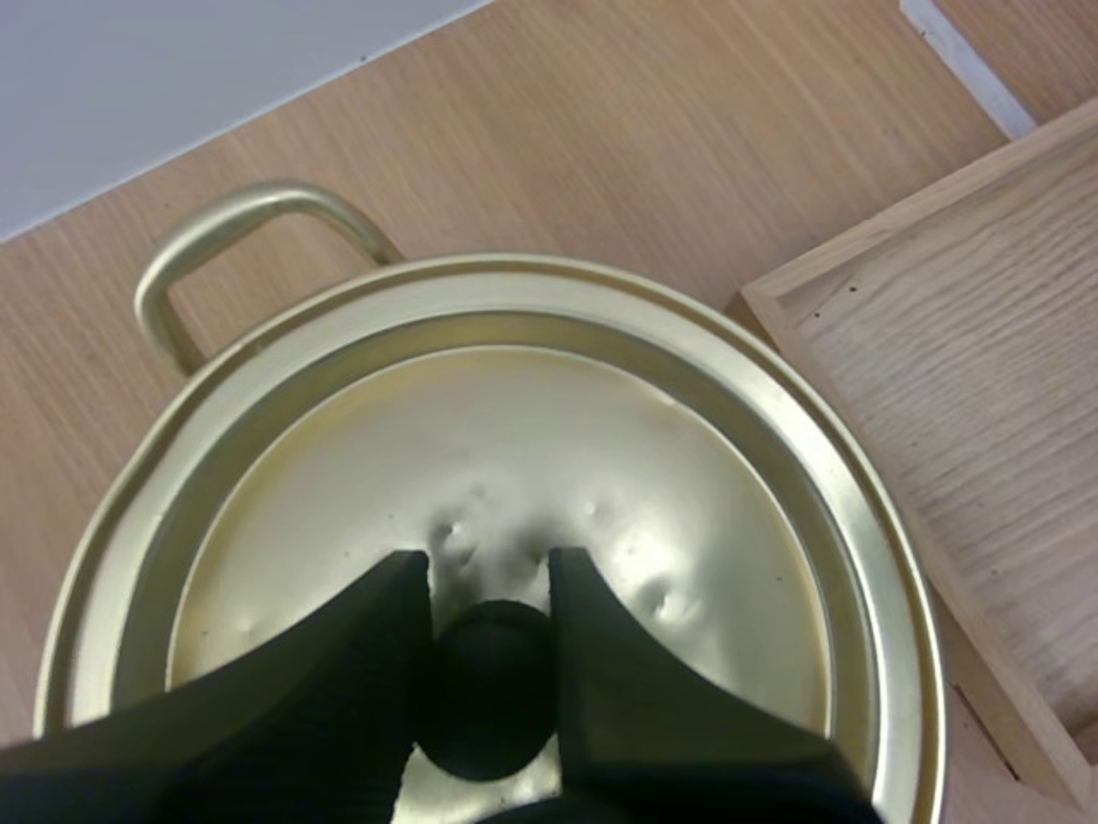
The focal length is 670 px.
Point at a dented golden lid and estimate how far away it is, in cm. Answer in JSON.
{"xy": [549, 447], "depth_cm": 13.8}
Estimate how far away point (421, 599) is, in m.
0.12
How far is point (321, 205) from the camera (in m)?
0.14
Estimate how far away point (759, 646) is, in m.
0.13
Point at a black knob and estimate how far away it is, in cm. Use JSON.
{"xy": [489, 689], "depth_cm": 10.9}
